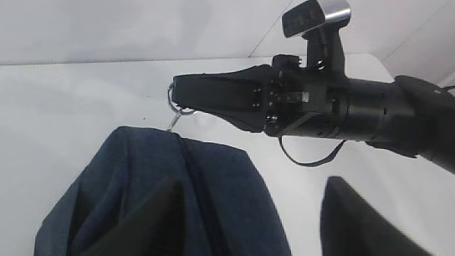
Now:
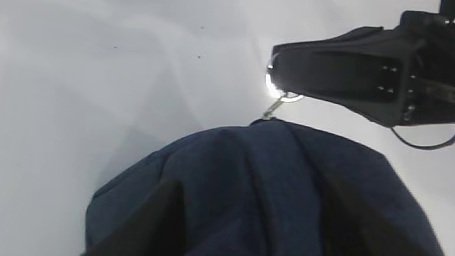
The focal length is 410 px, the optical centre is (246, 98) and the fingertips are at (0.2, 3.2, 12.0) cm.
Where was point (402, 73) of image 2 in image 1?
[264, 90]
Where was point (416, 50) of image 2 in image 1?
[275, 75]
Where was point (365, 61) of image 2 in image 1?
[242, 86]
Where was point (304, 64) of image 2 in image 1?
[195, 86]
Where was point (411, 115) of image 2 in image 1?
[276, 123]
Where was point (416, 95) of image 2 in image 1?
[275, 106]
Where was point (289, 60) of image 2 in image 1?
[185, 85]
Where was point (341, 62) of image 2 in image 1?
[223, 85]
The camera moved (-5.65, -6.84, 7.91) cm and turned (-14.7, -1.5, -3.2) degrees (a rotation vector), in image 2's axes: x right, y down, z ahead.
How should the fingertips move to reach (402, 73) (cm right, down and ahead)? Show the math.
Match in image 1: (264, 90)
Lens distortion: small
Corrected for the turn = (264, 90) rotated by (14.7, 1.5, 3.2) degrees = (279, -17)
Disparity in x = 279 - 402 = -123 px
Pixels from centre = 279 - 246 = 33 px
Depth = (focal length * move right - pixels from centre * move ahead) / disparity = (410 * (-5.65) - 33 * 7.91) / (-123) = (-2316.5 - 261.03) / (-123) = -2577.53 / (-123) = 21.0 cm
Right of the camera = (x - centre x) * depth / focal length = (402 - 246) * 21.0 / 410 = 8.0 cm
Down from the camera = (y - centre y) * depth / focal length = (73 - 98) * 21.0 / 410 = -1.3 cm
From the fingertips = (right, down, depth) - fingertips = (8.0, -1.3, 21.0) - (0.2, 3.2, 12.0) = (7.8, -4.5, 9.0) cm
If I closed now, would that point be between the fingertips? no
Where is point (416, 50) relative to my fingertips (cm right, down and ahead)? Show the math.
Match in image 1: (275, 75)
Lens distortion: small
Corrected for the turn = (275, 75) rotated by (14.7, 1.5, 3.2) degrees = (292, -33)
Disparity in x = 292 - 416 = -124 px
Pixels from centre = 292 - 246 = 46 px
Depth = (focal length * move right - pixels from centre * move ahead) / disparity = (410 * (-5.65) - 46 * 7.91) / (-124) = (-2316.5 - 363.86) / (-124) = -2680.36 / (-124) = 21.6 cm
Right of the camera = (x - centre x) * depth / focal length = (416 - 246) * 21.6 / 410 = 9.0 cm
Down from the camera = (y - centre y) * depth / focal length = (50 - 98) * 21.6 / 410 = -2.5 cm
From the fingertips = (right, down, depth) - fingertips = (9.0, -2.5, 21.6) - (0.2, 3.2, 12.0) = (8.8, -5.7, 9.6) cm
If I closed now, would that point be between the fingertips? no
